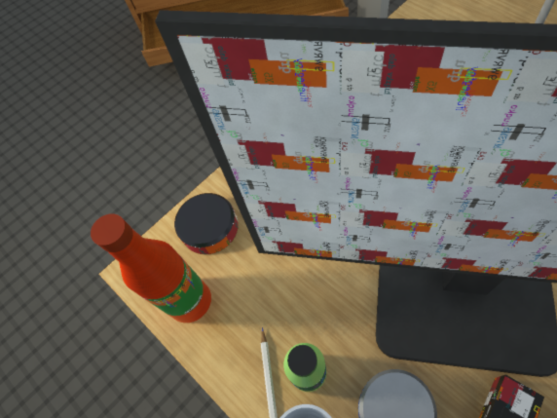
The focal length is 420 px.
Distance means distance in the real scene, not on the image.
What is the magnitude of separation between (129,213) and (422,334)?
3.596ft

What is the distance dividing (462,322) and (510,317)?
2.39 inches

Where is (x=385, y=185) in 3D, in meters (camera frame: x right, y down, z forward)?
(0.080, -0.018, 0.313)

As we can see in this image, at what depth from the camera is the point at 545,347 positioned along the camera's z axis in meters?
0.488

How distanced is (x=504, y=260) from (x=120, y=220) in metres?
0.362

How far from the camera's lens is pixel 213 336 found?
557 mm

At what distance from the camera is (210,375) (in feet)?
1.756

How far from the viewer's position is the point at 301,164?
1.006ft

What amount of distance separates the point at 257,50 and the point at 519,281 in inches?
18.89

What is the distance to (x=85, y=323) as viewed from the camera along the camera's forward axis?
1.234m

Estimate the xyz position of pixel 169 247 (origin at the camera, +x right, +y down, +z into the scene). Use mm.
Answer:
(-115, 41, 462)

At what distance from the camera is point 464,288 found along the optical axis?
20.39 inches

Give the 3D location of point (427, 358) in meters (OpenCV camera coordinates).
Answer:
(0.179, 0.180, 0.501)

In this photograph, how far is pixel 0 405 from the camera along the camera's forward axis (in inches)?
45.69

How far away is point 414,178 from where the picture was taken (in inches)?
11.76

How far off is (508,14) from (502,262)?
589 mm

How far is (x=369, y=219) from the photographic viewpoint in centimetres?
36.8
